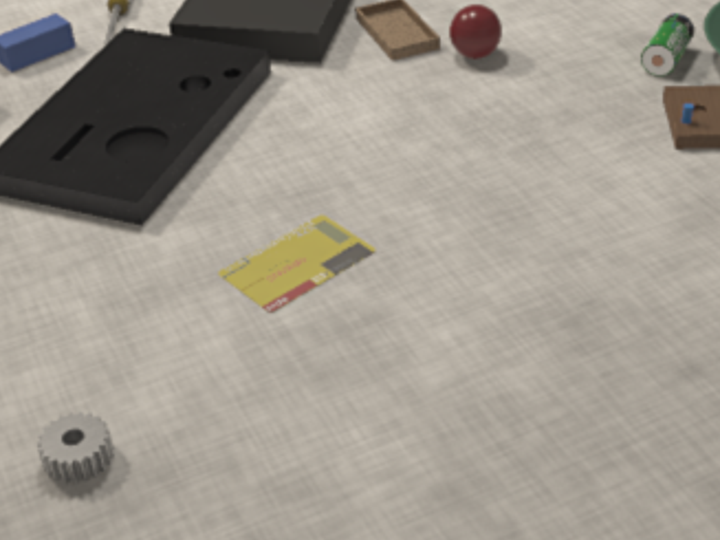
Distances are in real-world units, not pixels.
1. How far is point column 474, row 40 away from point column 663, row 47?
0.137 m
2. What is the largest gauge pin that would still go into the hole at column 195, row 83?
0.024 m
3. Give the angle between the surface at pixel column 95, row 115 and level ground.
2 degrees
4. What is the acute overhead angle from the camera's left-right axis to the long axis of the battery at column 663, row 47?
63 degrees
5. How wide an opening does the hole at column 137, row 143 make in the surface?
0.043 m
